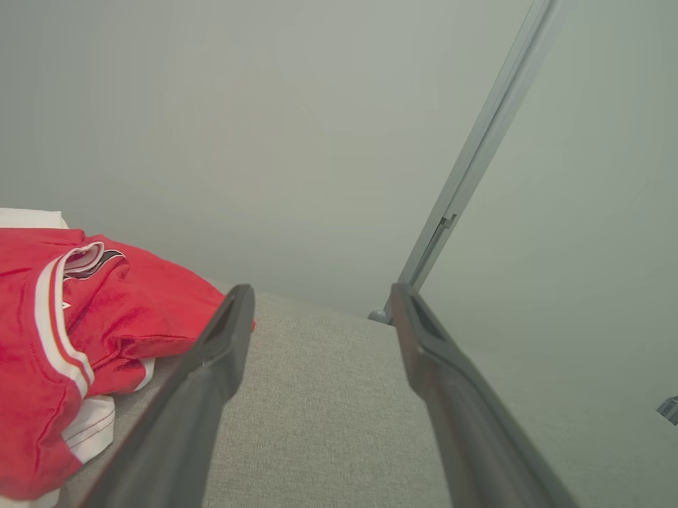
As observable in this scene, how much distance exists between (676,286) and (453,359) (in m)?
1.11

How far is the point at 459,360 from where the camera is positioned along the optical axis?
0.08m

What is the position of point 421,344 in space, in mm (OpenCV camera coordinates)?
(19, 21, 82)

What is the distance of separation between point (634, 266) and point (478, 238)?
39.8 centimetres

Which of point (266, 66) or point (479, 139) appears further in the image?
point (479, 139)

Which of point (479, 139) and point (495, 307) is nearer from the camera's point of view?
point (479, 139)

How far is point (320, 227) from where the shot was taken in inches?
27.27

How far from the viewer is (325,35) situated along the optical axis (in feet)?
1.79

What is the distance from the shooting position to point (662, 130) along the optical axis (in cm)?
68.4

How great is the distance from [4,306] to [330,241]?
54.3 centimetres

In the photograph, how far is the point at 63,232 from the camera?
0.974 feet

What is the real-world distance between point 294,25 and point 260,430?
562 mm

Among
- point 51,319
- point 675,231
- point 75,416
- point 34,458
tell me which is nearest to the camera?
point 34,458

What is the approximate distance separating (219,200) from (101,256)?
1.249 feet

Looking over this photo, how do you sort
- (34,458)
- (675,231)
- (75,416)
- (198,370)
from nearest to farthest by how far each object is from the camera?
(198,370) < (34,458) < (75,416) < (675,231)

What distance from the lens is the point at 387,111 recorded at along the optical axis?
2.011 ft

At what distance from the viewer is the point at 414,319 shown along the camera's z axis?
0.296ft

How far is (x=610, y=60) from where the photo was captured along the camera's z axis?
0.62m

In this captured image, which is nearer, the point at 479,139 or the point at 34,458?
the point at 34,458

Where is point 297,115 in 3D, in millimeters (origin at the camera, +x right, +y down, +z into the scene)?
(-72, -239, 595)

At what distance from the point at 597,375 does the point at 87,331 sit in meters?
1.17

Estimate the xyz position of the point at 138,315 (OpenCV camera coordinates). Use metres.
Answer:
(-0.142, 0.043, 0.242)

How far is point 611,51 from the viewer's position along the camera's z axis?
2.017 feet
